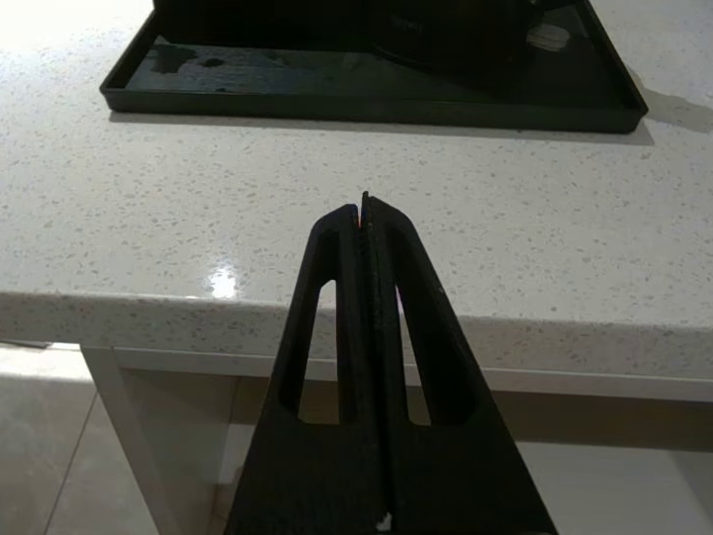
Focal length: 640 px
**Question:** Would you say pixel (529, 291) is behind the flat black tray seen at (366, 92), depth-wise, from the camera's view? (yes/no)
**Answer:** No.

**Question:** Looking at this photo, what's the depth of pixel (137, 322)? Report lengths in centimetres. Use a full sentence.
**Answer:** In this image, the depth of pixel (137, 322) is roughly 30.2 cm.

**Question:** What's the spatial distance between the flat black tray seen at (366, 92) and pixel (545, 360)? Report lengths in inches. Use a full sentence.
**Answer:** A string stretched from the flat black tray seen at (366, 92) to pixel (545, 360) would measure 8.3 in.

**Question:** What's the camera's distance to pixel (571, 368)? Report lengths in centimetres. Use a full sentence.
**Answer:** Measured from the camera, pixel (571, 368) is 32.1 cm away.

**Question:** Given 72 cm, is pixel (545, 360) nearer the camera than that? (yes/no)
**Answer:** Yes.

